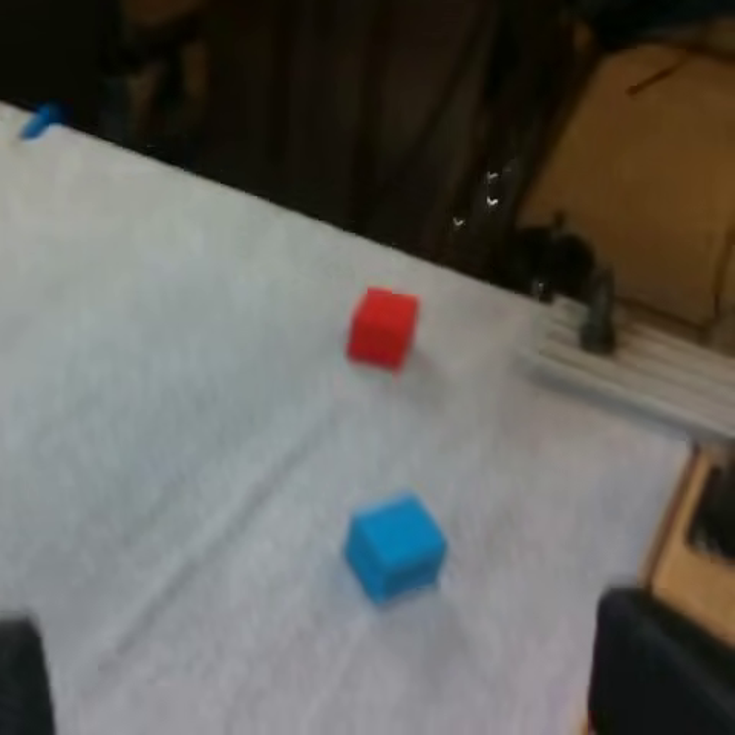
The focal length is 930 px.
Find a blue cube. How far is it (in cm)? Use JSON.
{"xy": [397, 545], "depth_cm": 51.3}
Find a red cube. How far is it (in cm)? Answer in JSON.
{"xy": [383, 328], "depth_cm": 64.7}
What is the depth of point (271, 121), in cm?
158.0
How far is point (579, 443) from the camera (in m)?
0.621
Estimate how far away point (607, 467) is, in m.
0.605
